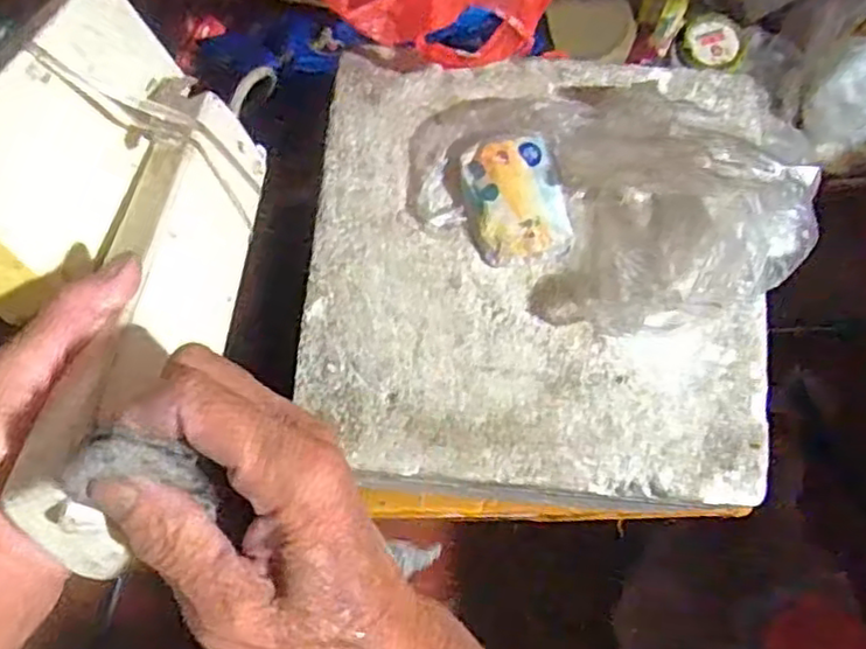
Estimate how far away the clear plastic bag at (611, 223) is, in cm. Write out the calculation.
Endpoints: (407, 208), (812, 208)
Actual span ≈ 23.9 cm
Span in pixels = 812 - 407 = 405 px
Focal length ≈ 770 px
Depth = focal length × actual span / span in pixels = 770 × 23.9 / 405 = 45.4 cm
